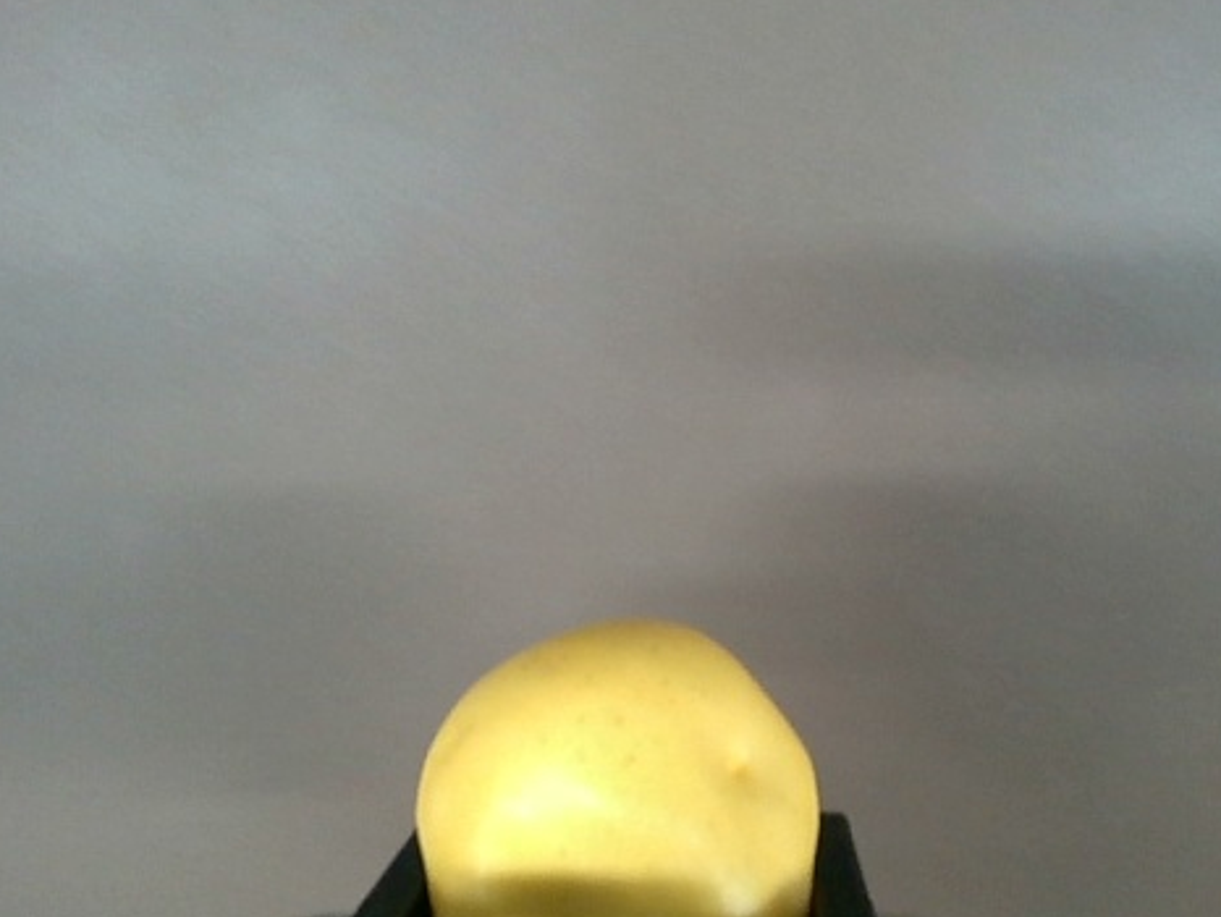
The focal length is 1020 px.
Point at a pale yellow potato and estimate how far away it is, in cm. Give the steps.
Position in the image: (617, 808)
Edge pixels: (431, 881), (808, 881)
Size in the image = 808 - 431 = 377 px
Physical size ≈ 5.2 cm
Distance from the camera = focal length * physical size / size in the image = 1020 * 5.2 / 377 = 14.1 cm
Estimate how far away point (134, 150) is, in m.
0.262
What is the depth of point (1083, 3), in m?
0.254
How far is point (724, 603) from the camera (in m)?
0.294
